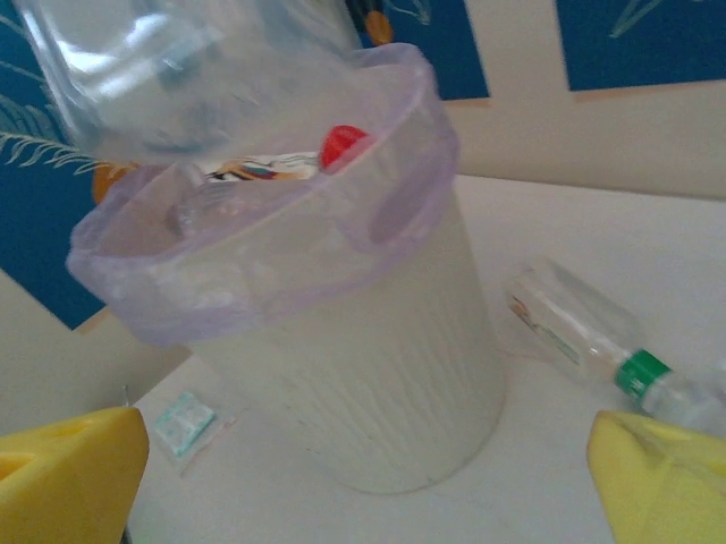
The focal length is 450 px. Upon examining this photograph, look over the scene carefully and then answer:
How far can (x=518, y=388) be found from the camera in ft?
1.41

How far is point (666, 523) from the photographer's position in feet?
0.23

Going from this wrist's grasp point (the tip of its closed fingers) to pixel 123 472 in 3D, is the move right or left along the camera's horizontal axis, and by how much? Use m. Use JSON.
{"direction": "left", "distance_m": 0.048}

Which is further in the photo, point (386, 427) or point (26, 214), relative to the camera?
point (26, 214)

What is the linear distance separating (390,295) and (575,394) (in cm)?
24.9

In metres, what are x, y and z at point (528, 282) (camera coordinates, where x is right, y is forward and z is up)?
(0.165, 0.439, -0.011)

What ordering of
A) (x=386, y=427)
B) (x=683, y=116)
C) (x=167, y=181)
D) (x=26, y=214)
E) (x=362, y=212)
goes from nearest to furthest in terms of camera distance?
(x=362, y=212), (x=386, y=427), (x=167, y=181), (x=683, y=116), (x=26, y=214)

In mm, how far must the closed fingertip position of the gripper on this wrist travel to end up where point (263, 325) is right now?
137

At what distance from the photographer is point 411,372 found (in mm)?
295

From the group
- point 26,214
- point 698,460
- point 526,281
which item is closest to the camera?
point 698,460

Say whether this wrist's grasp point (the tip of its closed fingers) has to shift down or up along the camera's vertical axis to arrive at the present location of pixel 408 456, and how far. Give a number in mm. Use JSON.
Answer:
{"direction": "down", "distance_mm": 112}

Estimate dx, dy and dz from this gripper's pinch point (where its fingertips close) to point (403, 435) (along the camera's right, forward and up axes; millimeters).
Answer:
(30, 237, -88)

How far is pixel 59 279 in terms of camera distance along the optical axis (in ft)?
2.07

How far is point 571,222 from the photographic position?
1.896ft

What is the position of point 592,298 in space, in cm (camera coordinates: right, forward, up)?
(21.2, 40.6, -2.4)

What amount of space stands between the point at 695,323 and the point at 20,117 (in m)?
0.79

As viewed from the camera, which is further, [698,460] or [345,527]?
[345,527]

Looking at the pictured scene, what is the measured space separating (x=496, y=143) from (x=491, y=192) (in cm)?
8.2

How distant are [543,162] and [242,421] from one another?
0.57m

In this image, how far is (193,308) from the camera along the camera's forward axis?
224 mm

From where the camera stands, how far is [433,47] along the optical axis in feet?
2.25

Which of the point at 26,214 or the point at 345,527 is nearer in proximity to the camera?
the point at 345,527

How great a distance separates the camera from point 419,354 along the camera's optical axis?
0.958 feet

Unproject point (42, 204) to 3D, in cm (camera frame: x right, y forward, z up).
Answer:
(-43.1, 59.8, 9.1)

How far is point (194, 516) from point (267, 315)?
375 mm

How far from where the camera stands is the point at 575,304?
403 millimetres

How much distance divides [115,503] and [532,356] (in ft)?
1.40
